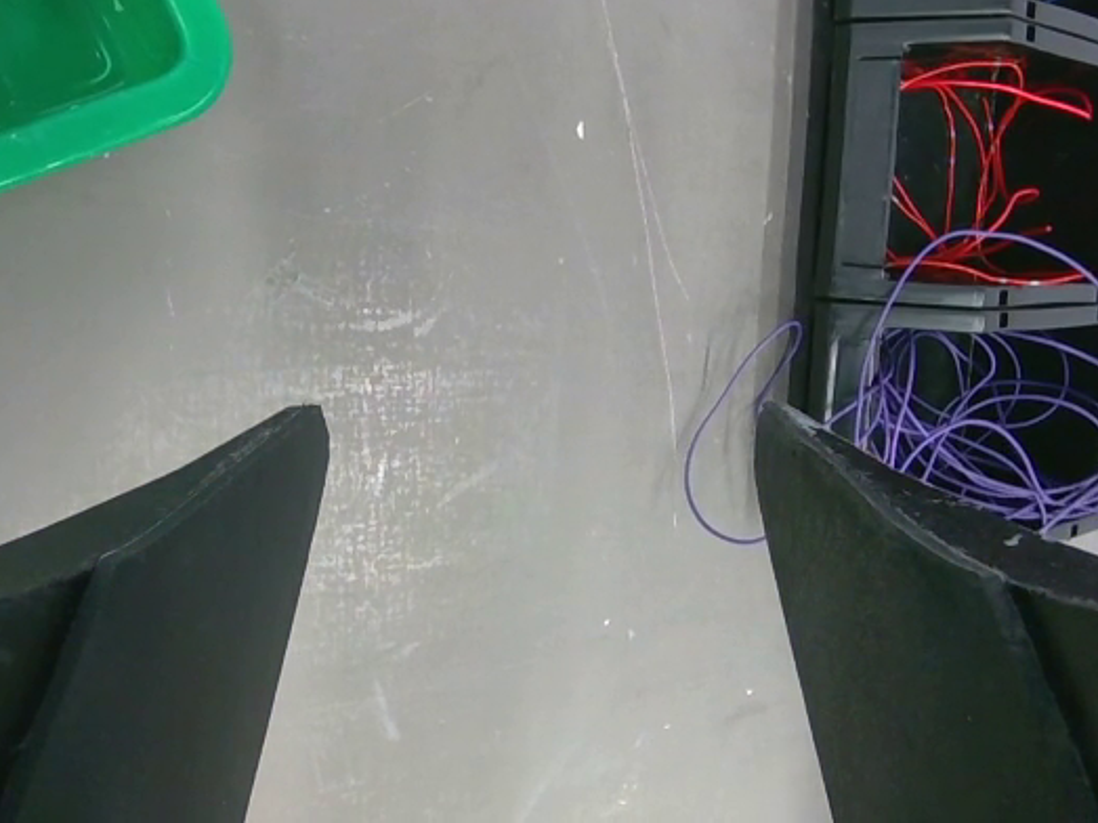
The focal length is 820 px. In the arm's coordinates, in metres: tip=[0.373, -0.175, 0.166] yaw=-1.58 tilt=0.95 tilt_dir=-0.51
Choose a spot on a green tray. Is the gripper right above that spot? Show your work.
Green tray: pixel (36, 24)
Spot straight below the gripper: (296, 352)
Gap right in the picture ≈ -0.071 m
Gap up in the picture ≈ 0.096 m
Picture right, in the arm's axes = (cos(yaw), sin(yaw)) = (cos(-1.58), sin(-1.58)) = (-0.009, -1.000)
Picture up, in the arm's axes = (-sin(yaw), cos(yaw)) = (1.000, -0.009)
Move = gap right × picture right + gap up × picture up = -0.071 × (-0.009, -1.000) + 0.096 × (1.000, -0.009) = (0.097, 0.070) m
New position = tip + move = (0.373, -0.175) + (0.097, 0.070) = (0.470, -0.105) m
Distance to move = √(0.097² + 0.070²) = 0.120 m
Lined up (within 0.02 m)? 0.120 ≥ 0.02, so no
